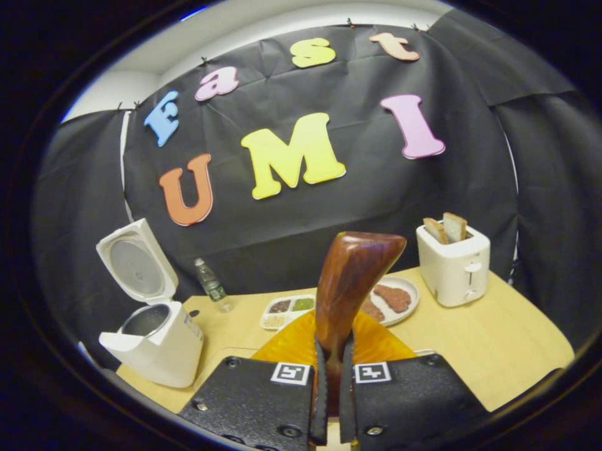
depth at the plate at column 411, row 307 (mm) = 381
larger camera distance the toaster at column 454, row 266 or the plastic bottle at column 211, row 285 = plastic bottle
depth of the compartment tray at column 287, row 309 (mm) = 552
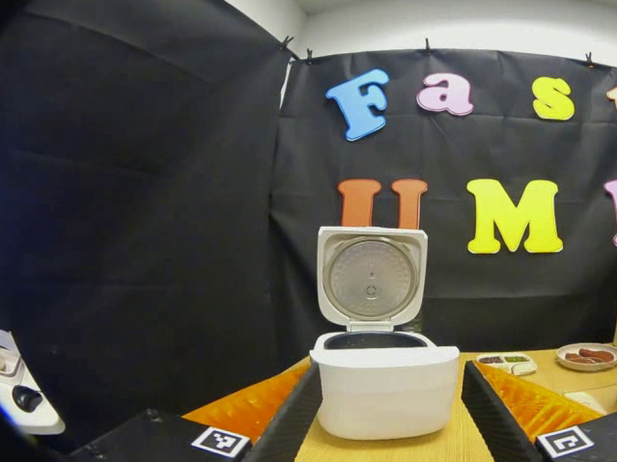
depth at the white rice cooker at column 385, row 387 (mm) = 357
larger camera distance the spot at pixel column 548, row 125 or the spot at pixel column 349, row 77 = spot at pixel column 349, row 77
depth of the spot at pixel column 393, row 106 (mm) = 1070
